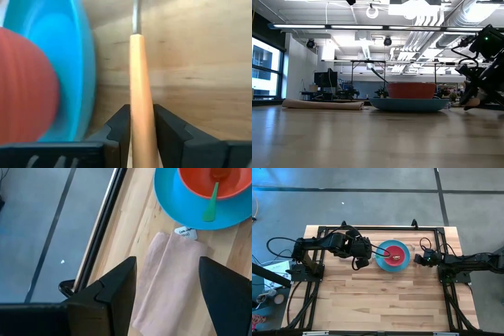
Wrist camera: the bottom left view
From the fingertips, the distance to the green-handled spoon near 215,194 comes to 26.1cm.
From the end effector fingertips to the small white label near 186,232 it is 31.9cm.
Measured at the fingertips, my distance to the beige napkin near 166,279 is 32.1cm.
